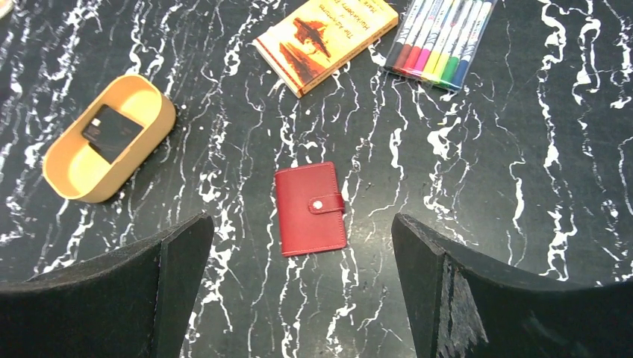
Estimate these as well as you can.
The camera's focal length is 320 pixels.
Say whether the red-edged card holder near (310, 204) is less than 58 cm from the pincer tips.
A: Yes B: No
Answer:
A
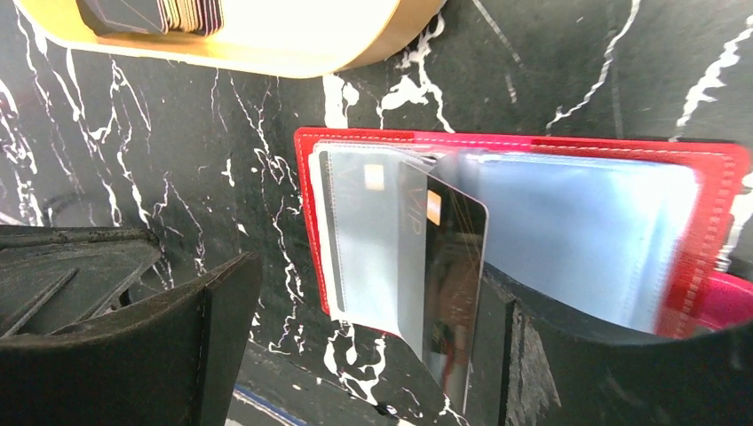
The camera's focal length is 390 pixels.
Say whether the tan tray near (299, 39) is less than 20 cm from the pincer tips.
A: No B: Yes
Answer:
B
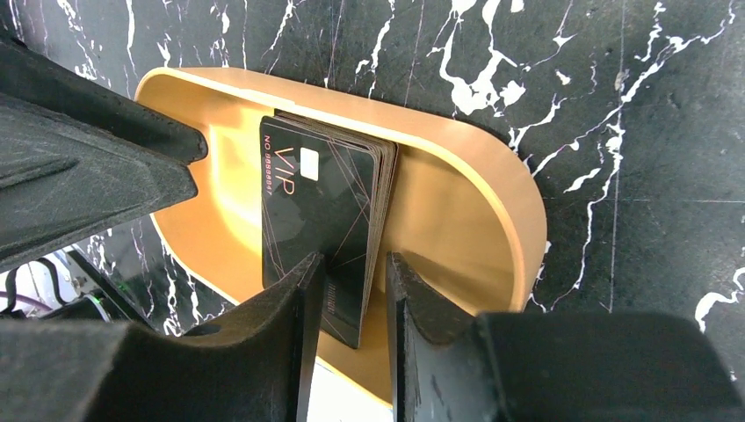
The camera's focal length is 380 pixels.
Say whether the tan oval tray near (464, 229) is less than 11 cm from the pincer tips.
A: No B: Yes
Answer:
B
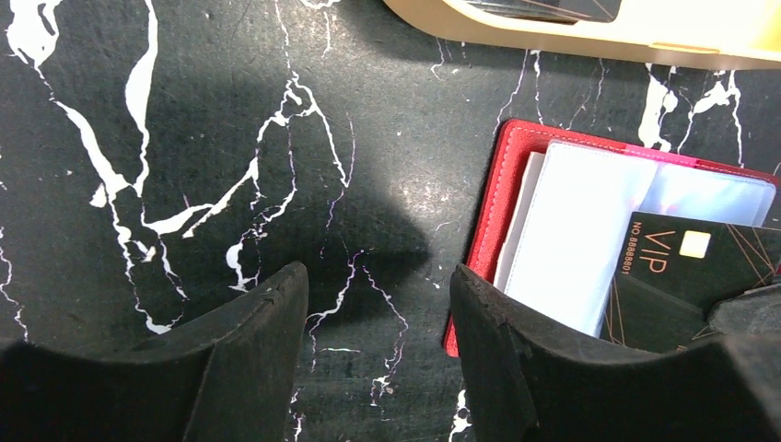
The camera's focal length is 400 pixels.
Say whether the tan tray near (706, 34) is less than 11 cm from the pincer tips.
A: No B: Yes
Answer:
A
